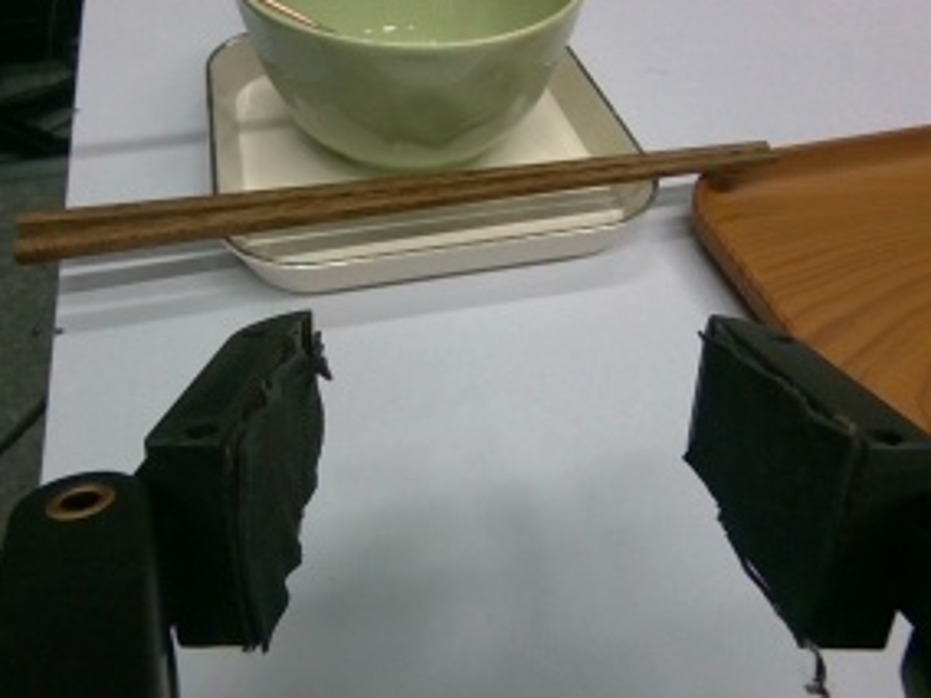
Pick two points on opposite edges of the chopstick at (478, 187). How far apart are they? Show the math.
True size ≈ 25.3 cm
Edges: (18, 239), (771, 155)
Size in the image = sqrt((771 - 18)^2 + (239 - 155)^2) = 758 px
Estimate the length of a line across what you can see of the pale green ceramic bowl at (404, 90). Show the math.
True size ≈ 9.4 cm
Edges: (263, 60), (555, 60)
Size in the image = 555 - 263 = 292 px
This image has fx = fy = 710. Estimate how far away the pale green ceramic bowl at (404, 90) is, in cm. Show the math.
Distance = focal length * true size / size in the image = 710 * 9.4 / 292 = 22.9 cm
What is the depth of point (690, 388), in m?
0.210
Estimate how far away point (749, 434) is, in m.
0.087
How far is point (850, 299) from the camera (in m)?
0.231
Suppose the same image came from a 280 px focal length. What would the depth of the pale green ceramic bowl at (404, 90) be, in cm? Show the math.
Distance = focal length * true size / size in the image = 280 * 9.4 / 292 = 9.0 cm
